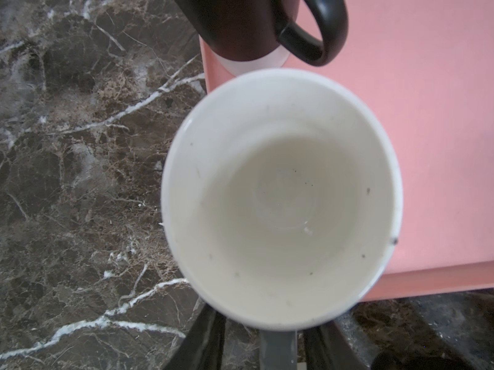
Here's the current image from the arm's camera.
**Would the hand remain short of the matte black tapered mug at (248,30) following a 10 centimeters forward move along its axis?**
nope

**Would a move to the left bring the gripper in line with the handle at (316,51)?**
nope

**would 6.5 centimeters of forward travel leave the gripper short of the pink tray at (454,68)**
yep

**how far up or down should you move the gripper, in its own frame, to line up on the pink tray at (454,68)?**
9.1 centimeters up

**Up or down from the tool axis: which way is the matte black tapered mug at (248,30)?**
up

